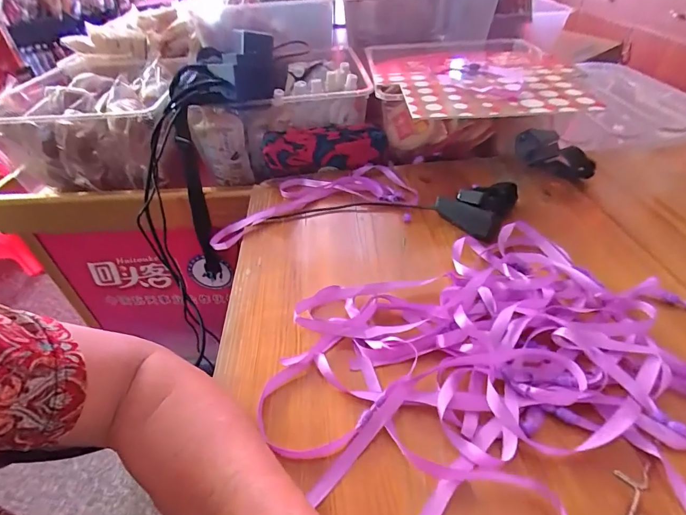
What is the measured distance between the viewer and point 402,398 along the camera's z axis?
279mm

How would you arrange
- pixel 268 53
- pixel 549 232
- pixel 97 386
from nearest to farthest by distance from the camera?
pixel 97 386 < pixel 549 232 < pixel 268 53

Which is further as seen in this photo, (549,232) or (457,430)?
(549,232)

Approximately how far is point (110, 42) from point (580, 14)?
2.391 m

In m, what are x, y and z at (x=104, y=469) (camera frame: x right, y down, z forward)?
(-0.608, 0.541, 0.944)

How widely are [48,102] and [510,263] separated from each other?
73.5 centimetres

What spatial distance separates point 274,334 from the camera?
34.5 centimetres

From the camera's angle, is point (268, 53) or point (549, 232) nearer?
point (549, 232)

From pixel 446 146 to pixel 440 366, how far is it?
0.413 meters

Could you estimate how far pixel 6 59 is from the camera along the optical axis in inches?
70.55

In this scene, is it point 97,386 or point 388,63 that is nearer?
point 97,386

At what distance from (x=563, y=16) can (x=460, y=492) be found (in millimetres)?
1180

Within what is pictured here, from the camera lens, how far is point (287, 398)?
29.6 centimetres

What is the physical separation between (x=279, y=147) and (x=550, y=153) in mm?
374

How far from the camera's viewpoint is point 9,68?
1.812 m

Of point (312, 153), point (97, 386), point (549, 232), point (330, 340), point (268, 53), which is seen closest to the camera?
point (97, 386)

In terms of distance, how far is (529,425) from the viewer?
10.29 inches

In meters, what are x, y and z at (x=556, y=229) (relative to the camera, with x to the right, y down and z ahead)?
(0.251, -0.033, 0.454)

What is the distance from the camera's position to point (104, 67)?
2.535ft

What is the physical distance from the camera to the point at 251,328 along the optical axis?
355 mm

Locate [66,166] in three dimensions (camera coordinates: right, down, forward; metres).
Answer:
(-0.456, -0.150, 0.610)

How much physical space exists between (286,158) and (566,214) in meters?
0.371

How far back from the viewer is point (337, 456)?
259mm
